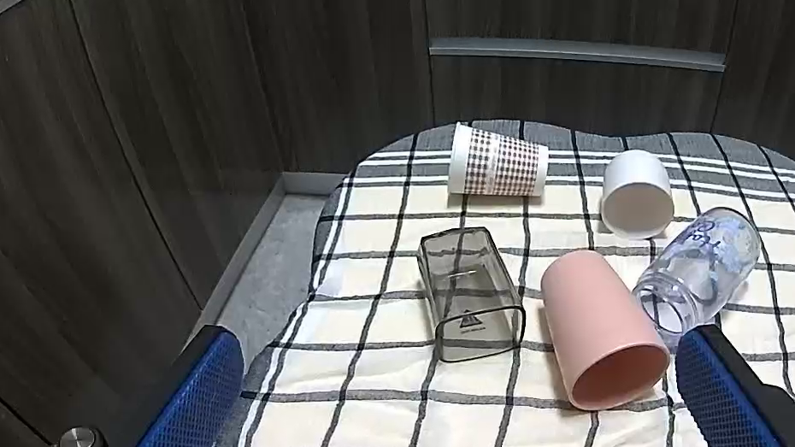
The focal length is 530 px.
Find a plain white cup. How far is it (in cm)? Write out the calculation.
Pixel: (638, 200)
Edges: (637, 149), (637, 238)
Apparent span = 238 - 149 = 89 px
Real span ≈ 8.4 cm
Depth = focal length × real span / apparent span = 530 × 8.4 / 89 = 50.0 cm
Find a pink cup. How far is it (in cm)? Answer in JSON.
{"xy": [609, 350], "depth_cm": 30.6}
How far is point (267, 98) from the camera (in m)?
1.132
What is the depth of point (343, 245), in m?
0.489
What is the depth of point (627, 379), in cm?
34.9
